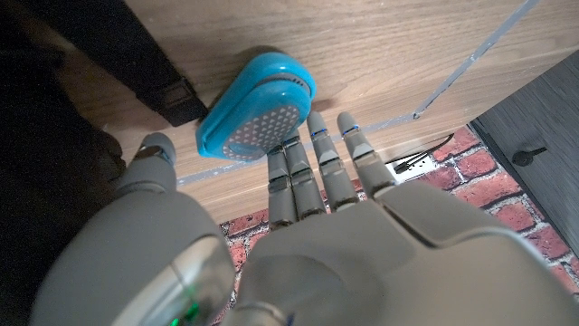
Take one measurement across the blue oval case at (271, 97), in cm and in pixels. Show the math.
Real size ≈ 8.2 cm
Edge pixels: (222, 159), (299, 63)
Size in the image = √((299 - 222)² + (159 - 63)²) = 123 px
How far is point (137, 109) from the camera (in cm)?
12.4
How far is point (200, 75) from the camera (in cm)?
11.8
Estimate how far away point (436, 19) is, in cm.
14.0
